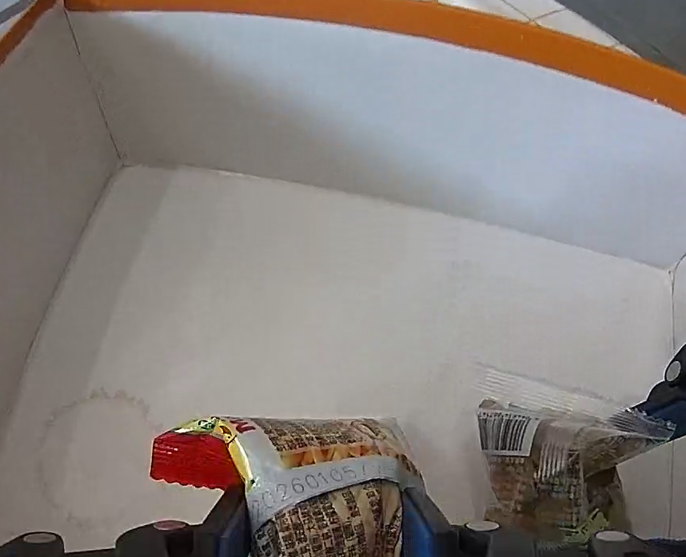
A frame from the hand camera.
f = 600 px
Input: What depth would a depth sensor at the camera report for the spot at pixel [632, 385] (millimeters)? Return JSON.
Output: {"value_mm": 231}
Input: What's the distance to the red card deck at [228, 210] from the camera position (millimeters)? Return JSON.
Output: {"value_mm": null}
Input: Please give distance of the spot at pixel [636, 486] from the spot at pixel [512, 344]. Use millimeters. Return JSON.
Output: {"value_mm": 80}
